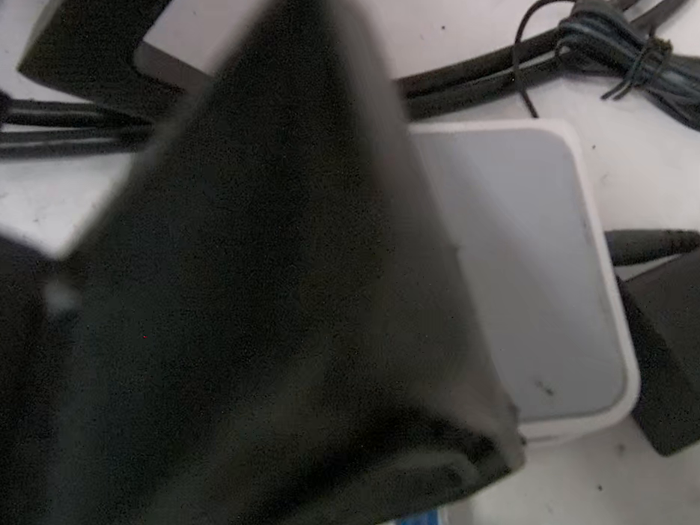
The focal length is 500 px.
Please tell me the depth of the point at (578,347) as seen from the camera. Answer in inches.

3.8 in

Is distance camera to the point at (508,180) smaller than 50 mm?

no

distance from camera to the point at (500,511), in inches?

4.3 in

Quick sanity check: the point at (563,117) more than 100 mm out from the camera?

yes

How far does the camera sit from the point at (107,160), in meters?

0.147 m

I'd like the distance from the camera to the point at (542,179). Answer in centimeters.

11.4 cm

